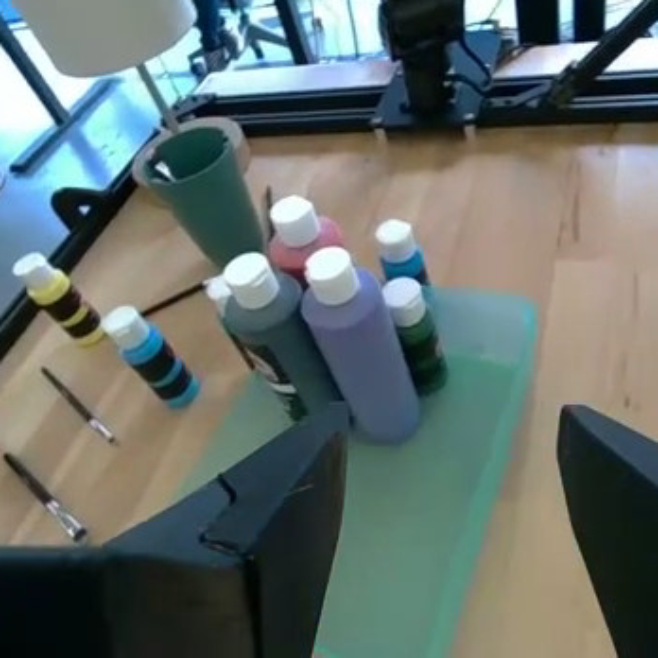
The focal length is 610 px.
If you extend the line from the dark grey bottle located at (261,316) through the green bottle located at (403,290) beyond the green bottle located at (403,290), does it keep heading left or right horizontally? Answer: Right
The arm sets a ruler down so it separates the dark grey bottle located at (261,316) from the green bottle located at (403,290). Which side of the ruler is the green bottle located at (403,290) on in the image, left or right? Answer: Right
